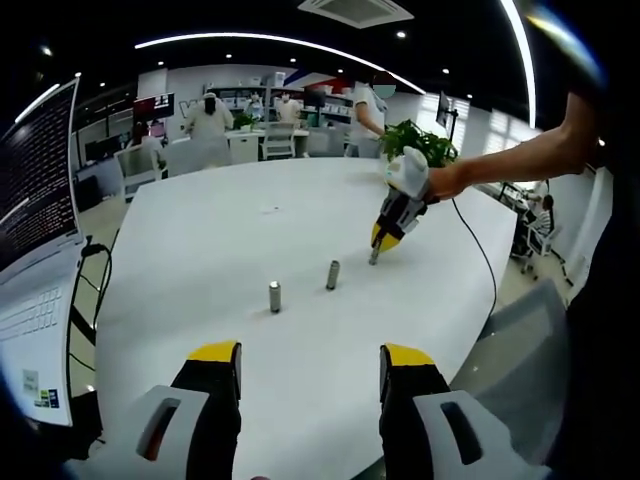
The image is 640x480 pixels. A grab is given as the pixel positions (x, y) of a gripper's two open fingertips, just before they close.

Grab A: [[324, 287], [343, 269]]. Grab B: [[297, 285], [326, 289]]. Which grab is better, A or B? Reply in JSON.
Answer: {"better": "A", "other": "misses"}

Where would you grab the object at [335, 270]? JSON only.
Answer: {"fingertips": [[319, 274], [346, 278]]}

